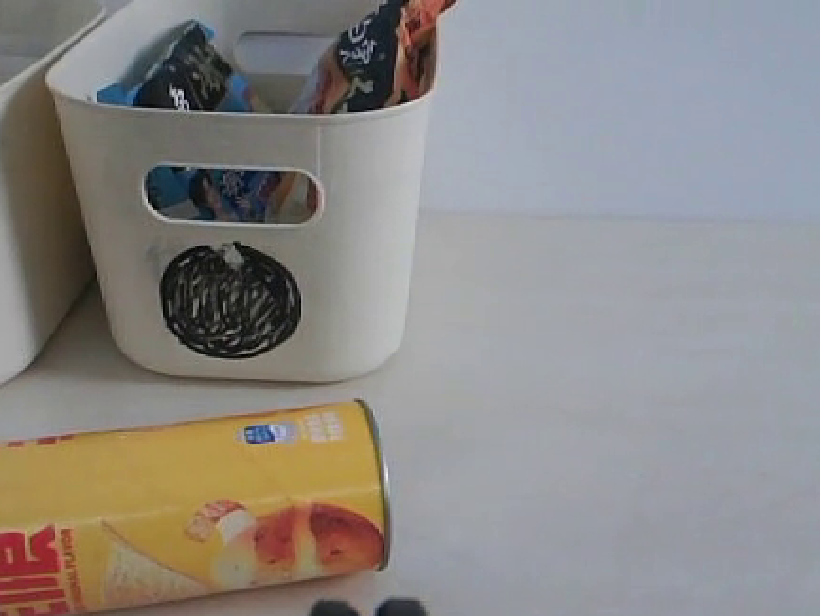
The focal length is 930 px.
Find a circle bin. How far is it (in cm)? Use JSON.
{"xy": [332, 270], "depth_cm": 43.6}
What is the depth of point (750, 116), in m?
0.615
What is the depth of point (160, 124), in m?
0.391
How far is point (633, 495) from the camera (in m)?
0.416
